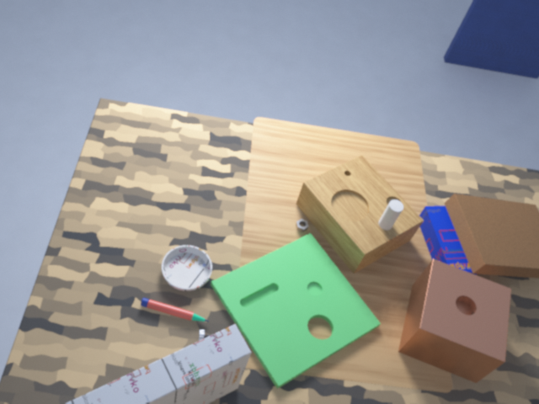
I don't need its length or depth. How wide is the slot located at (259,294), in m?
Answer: 0.013 m
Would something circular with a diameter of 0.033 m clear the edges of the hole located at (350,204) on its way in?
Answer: yes
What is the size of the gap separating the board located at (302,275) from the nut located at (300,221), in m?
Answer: 0.010 m
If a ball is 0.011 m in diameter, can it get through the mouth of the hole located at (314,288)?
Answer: yes
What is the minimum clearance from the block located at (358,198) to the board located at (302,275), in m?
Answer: 0.018 m
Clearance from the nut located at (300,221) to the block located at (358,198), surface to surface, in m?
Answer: 0.009 m
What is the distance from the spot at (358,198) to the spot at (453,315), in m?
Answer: 0.210 m
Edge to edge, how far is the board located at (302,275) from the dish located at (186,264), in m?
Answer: 0.004 m
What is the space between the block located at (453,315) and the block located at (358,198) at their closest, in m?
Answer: 0.057 m
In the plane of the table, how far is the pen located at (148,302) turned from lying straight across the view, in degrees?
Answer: 13°
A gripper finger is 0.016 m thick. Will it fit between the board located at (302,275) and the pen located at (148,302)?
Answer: yes
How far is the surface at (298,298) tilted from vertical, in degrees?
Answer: 90°
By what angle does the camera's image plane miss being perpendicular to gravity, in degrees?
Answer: 38°
